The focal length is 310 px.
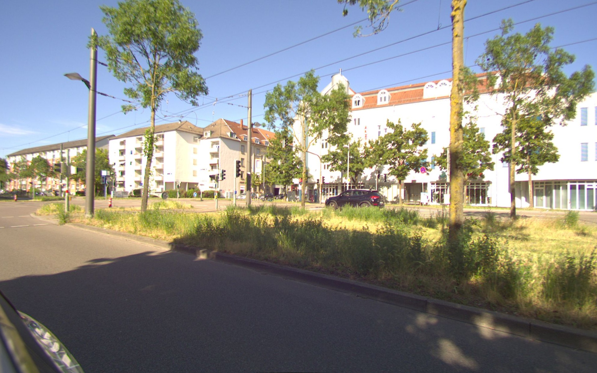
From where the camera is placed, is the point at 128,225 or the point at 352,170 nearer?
the point at 128,225

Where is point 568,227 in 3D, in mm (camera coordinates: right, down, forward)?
(9170, 1353, 10370)

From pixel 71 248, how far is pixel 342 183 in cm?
4229

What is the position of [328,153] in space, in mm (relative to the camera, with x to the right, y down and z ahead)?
(5270, -4812, 47407)

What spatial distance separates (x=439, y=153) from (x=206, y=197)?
157 feet

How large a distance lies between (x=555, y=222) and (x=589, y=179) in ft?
87.5

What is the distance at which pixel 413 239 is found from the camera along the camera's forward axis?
28.2 feet

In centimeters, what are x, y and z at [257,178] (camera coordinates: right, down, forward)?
(-874, -154, 7513)

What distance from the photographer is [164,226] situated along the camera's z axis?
29.3 feet

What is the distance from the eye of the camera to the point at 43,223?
14.0 metres

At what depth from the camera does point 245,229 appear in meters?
9.26

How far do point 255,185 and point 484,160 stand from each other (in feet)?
163

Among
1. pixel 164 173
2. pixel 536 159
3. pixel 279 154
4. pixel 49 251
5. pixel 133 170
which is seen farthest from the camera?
pixel 133 170

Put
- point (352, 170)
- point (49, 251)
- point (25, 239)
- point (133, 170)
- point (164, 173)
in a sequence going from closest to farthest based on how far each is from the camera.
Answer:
point (49, 251)
point (25, 239)
point (352, 170)
point (164, 173)
point (133, 170)

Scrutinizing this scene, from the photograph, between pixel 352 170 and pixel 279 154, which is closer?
pixel 352 170

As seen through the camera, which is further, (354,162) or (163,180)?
(163,180)

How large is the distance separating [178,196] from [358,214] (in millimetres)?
48821

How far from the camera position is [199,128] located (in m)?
77.9

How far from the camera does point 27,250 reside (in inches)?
297

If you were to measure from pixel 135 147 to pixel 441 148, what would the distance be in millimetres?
68194

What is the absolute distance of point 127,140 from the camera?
78.9m

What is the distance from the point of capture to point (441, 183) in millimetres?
40764

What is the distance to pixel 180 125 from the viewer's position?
7365 cm
